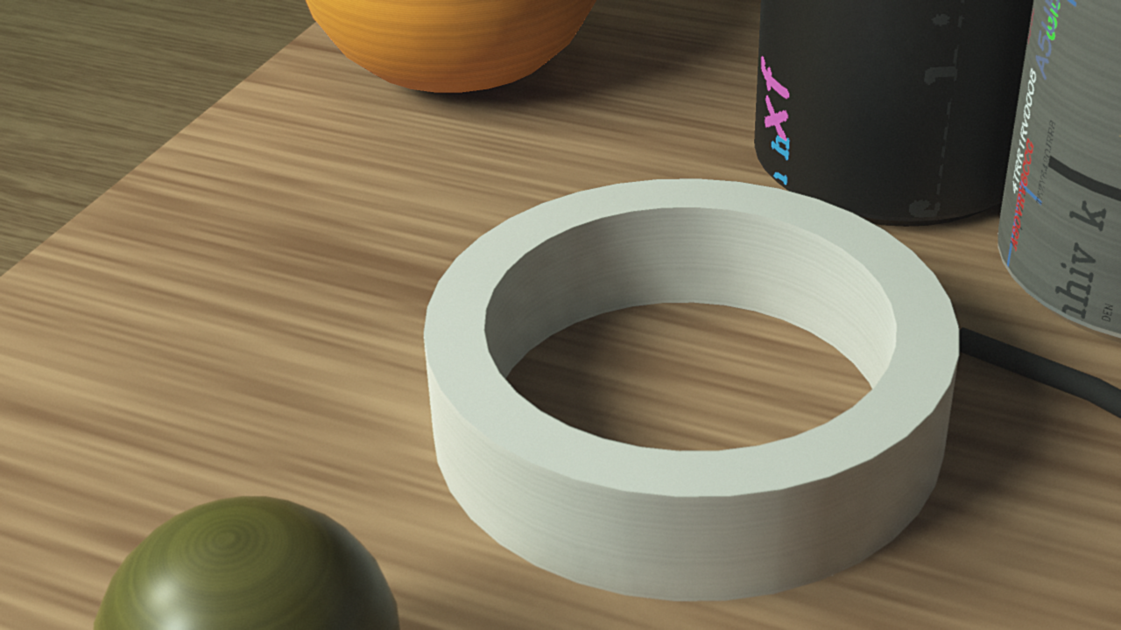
**Which one's further back, point (1109, 535) or point (636, 193)?**
Point (636, 193).

**Which one's further back, point (169, 129) or point (882, 173)?**
Point (169, 129).

**Which one's further back, point (931, 95) or point (562, 69)?**
Point (562, 69).

**Please tell me the depth of point (1004, 159) as seen from the camera. A rough figure will do.**
14 in.

**Give an estimate of the distance between point (1004, 159) and point (636, 193). A rough figure will do.**
3 in.

